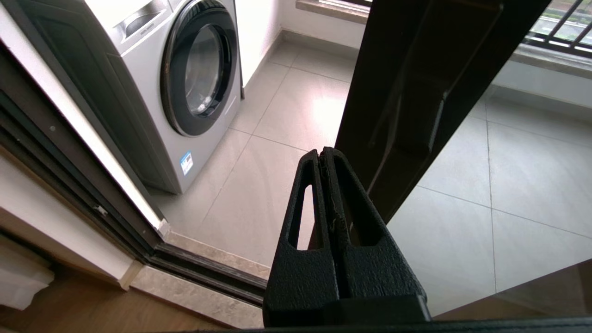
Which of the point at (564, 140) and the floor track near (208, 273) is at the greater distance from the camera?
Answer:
The point at (564, 140), it's more distant.
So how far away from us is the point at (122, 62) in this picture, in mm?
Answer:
The depth is 790 millimeters.
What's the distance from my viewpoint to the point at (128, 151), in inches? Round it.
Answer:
It's roughly 48 inches from the lens.
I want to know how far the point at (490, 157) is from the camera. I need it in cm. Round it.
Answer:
I'd say 172 centimeters.
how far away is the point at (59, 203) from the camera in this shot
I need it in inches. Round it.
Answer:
30 inches.
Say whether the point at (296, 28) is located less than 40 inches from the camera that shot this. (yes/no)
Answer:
no
